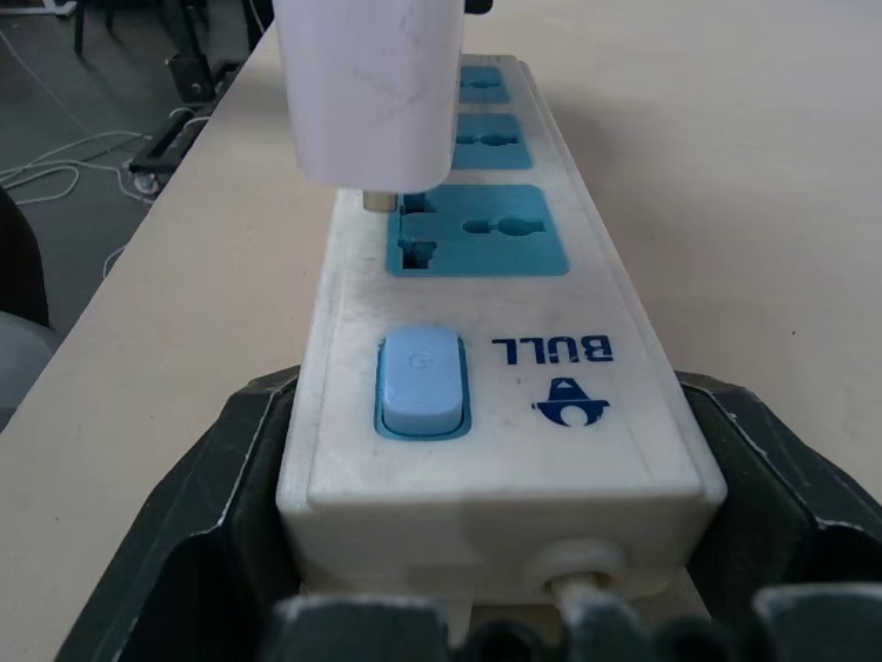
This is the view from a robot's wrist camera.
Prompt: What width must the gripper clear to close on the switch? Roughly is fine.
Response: 11 millimeters.

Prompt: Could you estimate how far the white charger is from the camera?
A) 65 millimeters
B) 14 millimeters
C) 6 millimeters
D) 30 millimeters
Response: A) 65 millimeters

